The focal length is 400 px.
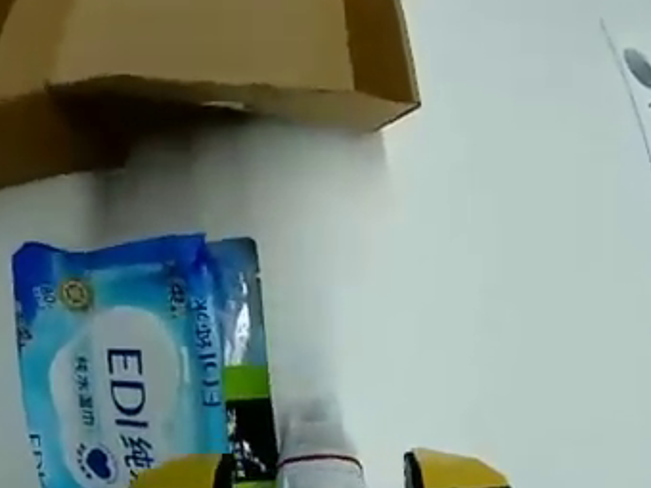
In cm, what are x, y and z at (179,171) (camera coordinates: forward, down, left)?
(21.2, -4.2, 8.1)

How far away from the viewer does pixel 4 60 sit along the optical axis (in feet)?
0.409

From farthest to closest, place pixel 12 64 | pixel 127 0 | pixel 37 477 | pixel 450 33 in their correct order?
pixel 450 33
pixel 37 477
pixel 127 0
pixel 12 64

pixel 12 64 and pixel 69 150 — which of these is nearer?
pixel 12 64

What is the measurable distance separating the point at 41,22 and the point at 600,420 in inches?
15.02

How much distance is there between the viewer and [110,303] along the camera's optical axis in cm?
16.1

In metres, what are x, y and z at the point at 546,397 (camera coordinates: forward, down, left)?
(0.201, 0.088, -0.132)

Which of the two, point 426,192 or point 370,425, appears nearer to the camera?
point 370,425

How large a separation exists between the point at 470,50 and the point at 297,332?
8.33 inches

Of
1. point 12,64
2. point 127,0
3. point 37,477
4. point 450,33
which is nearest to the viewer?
point 12,64

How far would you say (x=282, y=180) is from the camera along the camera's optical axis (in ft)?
0.702

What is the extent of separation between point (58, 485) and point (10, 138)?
0.178 metres

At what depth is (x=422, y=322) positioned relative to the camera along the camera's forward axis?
205 mm

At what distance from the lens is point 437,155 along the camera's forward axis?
222 millimetres

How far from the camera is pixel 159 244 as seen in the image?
16.3 centimetres

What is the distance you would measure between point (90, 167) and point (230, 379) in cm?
14.6

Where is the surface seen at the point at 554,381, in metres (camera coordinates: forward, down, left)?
(0.203, 0.079, -0.137)

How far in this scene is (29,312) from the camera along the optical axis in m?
0.160

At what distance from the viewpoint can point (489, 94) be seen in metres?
0.232

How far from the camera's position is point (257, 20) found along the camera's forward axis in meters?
0.188

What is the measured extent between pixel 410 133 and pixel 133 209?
0.162m

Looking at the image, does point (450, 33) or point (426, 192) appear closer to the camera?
point (426, 192)

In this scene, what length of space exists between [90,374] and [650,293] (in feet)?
1.132
